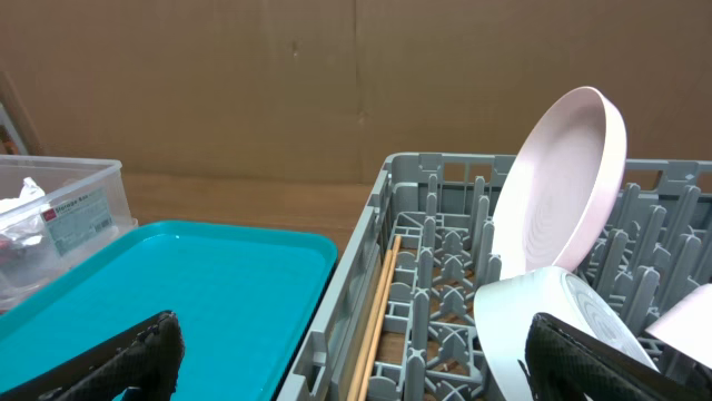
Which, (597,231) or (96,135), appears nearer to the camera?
(597,231)

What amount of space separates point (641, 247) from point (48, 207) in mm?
633

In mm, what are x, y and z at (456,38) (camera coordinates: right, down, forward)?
(147, -227, 508)

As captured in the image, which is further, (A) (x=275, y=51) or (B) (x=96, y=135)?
(B) (x=96, y=135)

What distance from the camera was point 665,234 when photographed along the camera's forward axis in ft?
1.316

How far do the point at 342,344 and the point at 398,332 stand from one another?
10.4cm

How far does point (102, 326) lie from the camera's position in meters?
0.357

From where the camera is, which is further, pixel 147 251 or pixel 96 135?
pixel 96 135

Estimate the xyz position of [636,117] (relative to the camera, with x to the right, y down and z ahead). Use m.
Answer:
(0.391, -0.112, 0.492)

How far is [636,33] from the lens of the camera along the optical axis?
1.497ft

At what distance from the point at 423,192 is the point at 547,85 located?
0.766 ft

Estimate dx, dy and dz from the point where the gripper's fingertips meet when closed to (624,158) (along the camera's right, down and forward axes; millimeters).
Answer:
(164, -59, 120)

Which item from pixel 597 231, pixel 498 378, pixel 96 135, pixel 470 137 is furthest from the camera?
pixel 96 135

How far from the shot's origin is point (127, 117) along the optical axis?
2.376 ft

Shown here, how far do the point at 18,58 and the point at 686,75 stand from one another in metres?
1.161

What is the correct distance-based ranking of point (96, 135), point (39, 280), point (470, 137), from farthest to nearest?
1. point (96, 135)
2. point (470, 137)
3. point (39, 280)

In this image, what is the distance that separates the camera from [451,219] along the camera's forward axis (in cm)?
48.4

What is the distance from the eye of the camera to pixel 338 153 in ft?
2.064

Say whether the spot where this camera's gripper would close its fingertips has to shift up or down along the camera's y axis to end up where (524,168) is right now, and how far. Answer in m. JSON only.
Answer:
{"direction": "up", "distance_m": 0.066}

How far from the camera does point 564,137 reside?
0.327 metres

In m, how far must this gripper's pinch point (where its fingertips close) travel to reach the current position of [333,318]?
0.133

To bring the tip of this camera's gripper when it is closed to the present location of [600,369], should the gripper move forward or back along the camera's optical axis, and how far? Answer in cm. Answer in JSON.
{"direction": "back", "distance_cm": 2.7}

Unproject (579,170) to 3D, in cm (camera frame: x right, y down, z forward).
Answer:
(18.4, -2.3, 29.1)

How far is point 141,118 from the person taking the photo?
0.715 meters

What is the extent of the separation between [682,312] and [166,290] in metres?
0.448

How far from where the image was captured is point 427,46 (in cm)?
52.1
